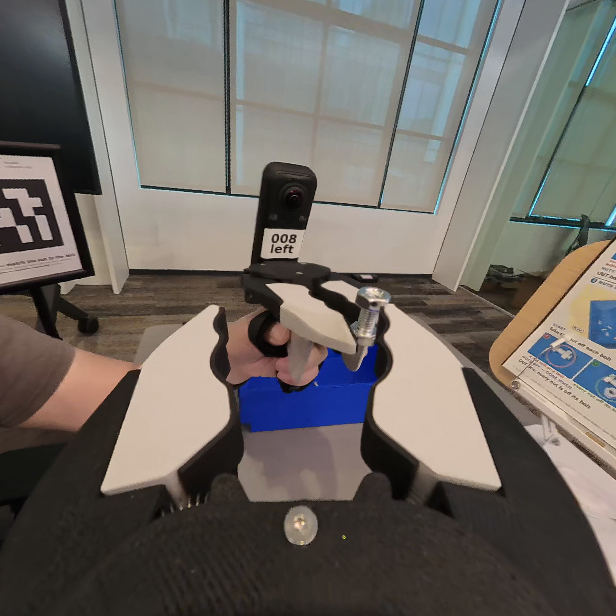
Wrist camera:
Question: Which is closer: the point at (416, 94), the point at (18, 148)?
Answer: the point at (18, 148)

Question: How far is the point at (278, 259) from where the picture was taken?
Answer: around 0.28 metres

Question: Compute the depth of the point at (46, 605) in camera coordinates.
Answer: around 0.04 metres

